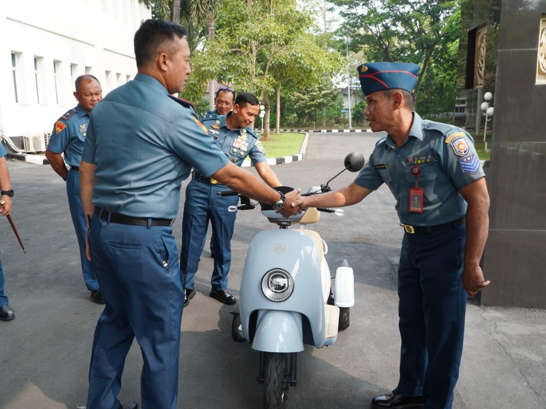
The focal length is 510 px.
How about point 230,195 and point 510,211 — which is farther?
point 510,211

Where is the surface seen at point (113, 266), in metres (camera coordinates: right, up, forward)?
(-0.76, -0.29, 2.41)

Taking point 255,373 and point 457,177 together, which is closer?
point 457,177

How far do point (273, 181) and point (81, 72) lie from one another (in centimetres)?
1985

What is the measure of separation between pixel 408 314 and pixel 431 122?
1090 mm

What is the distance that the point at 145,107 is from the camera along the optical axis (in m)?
2.31

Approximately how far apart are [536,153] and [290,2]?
64.1 feet

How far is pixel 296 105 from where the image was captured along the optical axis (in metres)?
45.6

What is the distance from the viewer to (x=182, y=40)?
2.46 meters

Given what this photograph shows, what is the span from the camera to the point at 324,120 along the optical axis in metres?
46.8

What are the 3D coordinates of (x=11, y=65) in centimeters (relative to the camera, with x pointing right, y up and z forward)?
(-864, 461, 1672)

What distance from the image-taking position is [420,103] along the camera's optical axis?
4097cm

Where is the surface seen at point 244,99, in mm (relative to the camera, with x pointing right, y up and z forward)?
(-251, 916, 4438)

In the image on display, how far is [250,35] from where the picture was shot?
68.0 ft

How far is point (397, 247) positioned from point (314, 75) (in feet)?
55.3

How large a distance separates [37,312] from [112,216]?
2.54 metres

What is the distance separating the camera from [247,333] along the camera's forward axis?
2.97 meters

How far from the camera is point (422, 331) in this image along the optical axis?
292 cm

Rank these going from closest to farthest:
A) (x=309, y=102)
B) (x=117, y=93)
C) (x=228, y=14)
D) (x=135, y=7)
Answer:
(x=117, y=93) < (x=228, y=14) < (x=135, y=7) < (x=309, y=102)

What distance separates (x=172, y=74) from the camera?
2476 mm

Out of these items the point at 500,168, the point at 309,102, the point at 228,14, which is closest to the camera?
the point at 500,168

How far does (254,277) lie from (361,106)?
146ft
